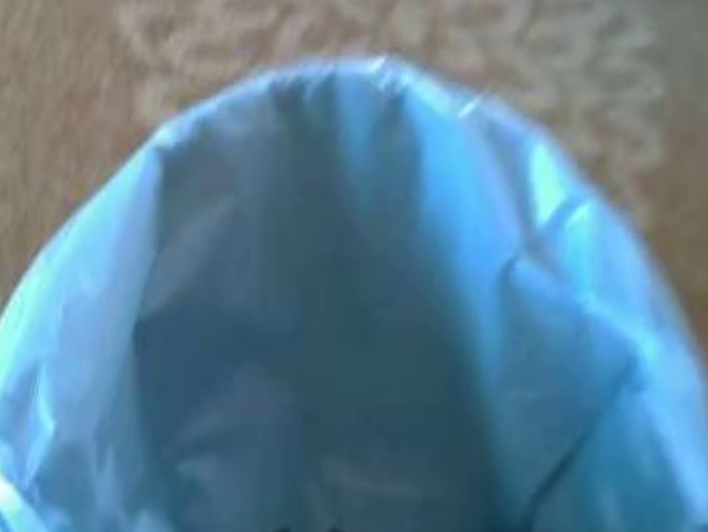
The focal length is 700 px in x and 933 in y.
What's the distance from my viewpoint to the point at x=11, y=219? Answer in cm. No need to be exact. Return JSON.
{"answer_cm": 44}
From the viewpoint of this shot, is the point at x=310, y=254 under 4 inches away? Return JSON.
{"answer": false}
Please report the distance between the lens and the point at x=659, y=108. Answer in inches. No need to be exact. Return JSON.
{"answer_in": 24}
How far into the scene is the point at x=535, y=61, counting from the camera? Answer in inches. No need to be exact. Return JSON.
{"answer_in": 24}
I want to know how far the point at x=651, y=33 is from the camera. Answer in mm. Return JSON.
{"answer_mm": 641}
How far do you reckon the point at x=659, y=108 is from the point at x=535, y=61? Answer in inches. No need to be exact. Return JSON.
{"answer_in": 4}
